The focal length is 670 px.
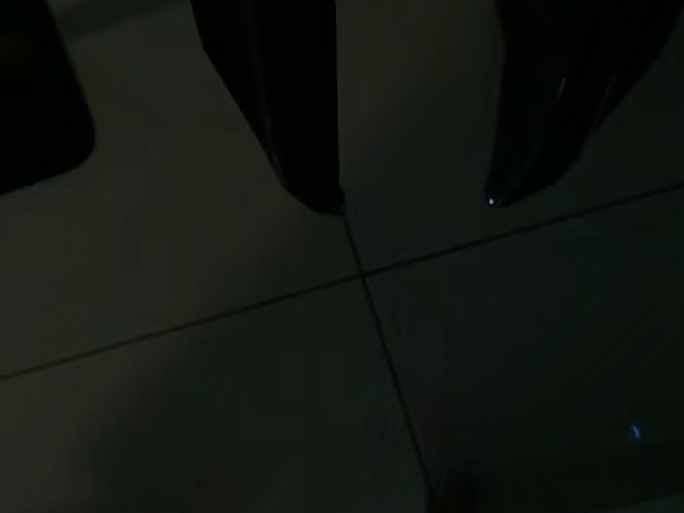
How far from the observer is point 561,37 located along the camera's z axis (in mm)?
77

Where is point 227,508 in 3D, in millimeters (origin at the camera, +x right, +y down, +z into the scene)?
(-143, 317, 832)

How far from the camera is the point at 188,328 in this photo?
2.597ft

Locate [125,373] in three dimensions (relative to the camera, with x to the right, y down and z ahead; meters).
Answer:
(-0.260, 0.142, 0.812)

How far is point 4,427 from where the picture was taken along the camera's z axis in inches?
33.09

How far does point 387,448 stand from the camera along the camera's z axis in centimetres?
78.8

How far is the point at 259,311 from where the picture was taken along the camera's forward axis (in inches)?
30.40

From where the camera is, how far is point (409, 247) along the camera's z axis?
0.733 m

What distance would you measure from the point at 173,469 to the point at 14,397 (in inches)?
8.50

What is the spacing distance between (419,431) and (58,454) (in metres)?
0.454

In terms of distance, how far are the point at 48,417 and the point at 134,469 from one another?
12.5 centimetres

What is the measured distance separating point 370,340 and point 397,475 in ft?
0.568

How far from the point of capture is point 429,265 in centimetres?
73.1

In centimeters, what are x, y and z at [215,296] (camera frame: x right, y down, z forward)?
(-14.6, 4.6, 78.1)

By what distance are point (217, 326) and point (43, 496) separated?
33.5cm

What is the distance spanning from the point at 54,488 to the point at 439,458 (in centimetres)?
49.0

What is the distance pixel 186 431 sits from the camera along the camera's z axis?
81.8cm

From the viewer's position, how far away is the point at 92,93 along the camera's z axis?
737 millimetres
